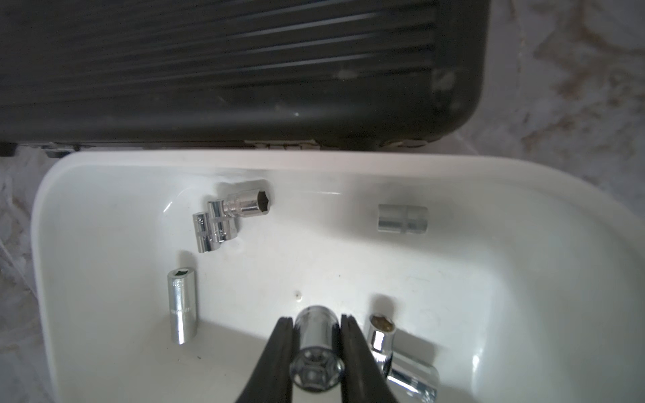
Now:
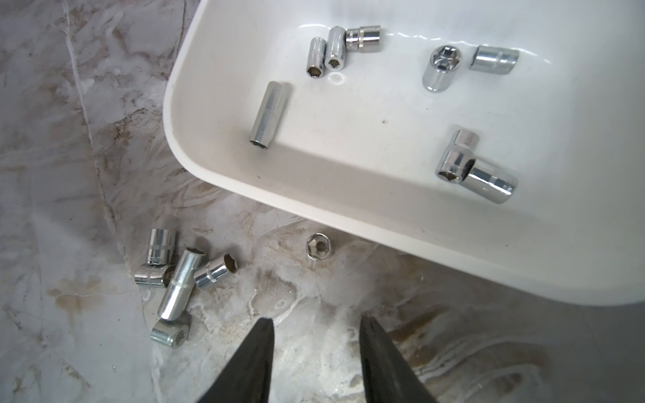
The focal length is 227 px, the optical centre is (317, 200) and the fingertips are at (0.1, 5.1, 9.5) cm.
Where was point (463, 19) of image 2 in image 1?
[350, 179]
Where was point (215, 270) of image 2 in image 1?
out of view
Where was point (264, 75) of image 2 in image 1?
[162, 250]
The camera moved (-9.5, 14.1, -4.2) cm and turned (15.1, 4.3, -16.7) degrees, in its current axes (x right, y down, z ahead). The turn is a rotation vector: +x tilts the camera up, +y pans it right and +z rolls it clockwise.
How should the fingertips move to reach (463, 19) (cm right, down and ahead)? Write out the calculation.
Match in image 1: (350, 179)
Lens distortion: small
With the camera's turn undone = (350, 179) rotated by (-15.1, -4.3, 16.7) degrees = (329, 246)
Parallax in y = 246 − 19 = 227 px
Pixels from centre = 246 − 200 = 46 px
Depth = (focal length × move down − pixels from centre × move ahead) ÷ parallax = (227 × 14.1 − 46 × (-4.2)) ÷ 227 = (3200.7 − (-193.2)) ÷ 227 = 3393.9 ÷ 227 = 15.0 cm
Right of the camera ≈ 9.7 cm
Down from the camera ≈ -11.2 cm
From the fingertips = (right, down, depth) − fingertips = (9.7, -11.2, 15.0) − (0.1, 5.1, 9.5) = (9.6, -16.3, 5.5) cm
Would the fingertips close on that exact spot? no
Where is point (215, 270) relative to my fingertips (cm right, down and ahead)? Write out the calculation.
Match in image 1: out of view, so can't triangulate
Depth by eye ≈ 16.3 cm
Right of the camera ≈ -7.4 cm
Down from the camera ≈ 4.7 cm
From the fingertips = (right, down, depth) − fingertips = (-7.4, 4.7, 16.3) − (0.1, 5.1, 9.5) = (-7.5, -0.4, 6.8) cm
Would the fingertips close on that exact spot? no
